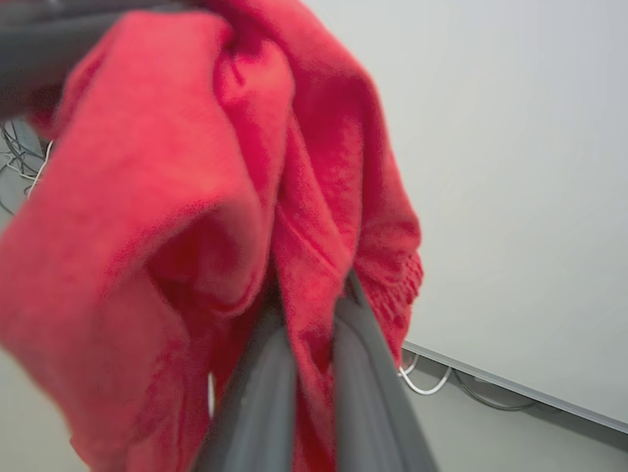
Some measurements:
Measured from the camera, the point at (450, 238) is 57.2 centimeters away.
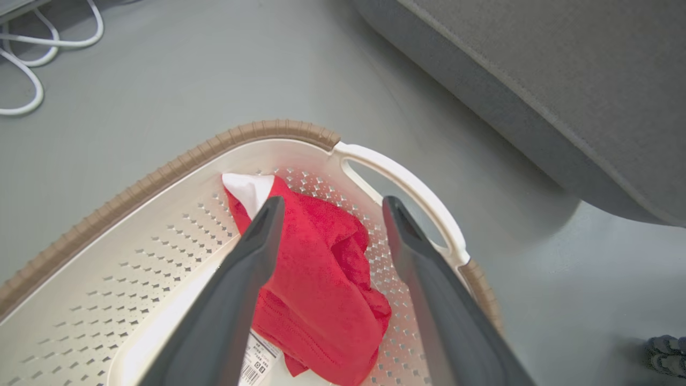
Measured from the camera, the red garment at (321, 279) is 17.5 centimeters away.
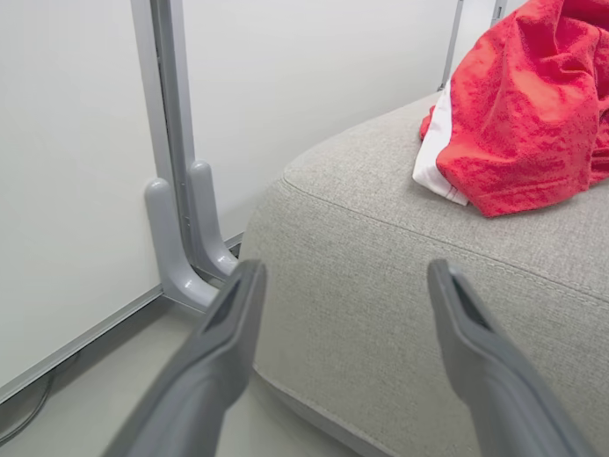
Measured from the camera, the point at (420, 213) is 32.7 centimeters away.
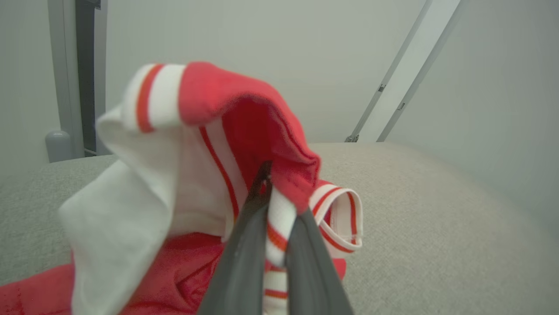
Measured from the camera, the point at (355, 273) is 18.8 centimeters away.
